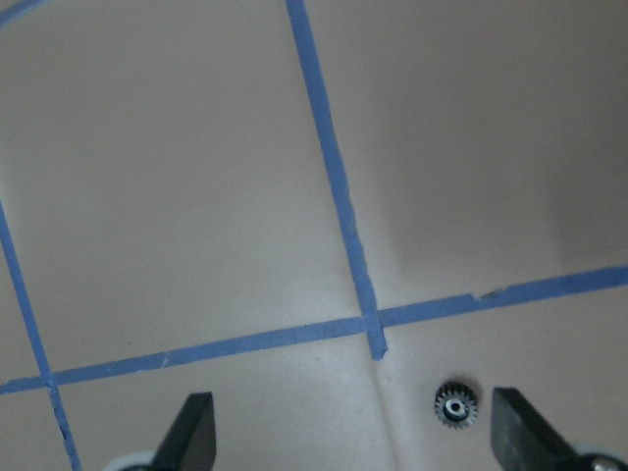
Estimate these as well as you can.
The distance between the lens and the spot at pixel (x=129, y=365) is 30.4 cm.
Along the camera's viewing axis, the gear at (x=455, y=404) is 24.1 cm out.
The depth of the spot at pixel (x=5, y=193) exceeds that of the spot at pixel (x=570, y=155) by 10.3 cm.
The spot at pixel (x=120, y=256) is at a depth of 29.4 cm.
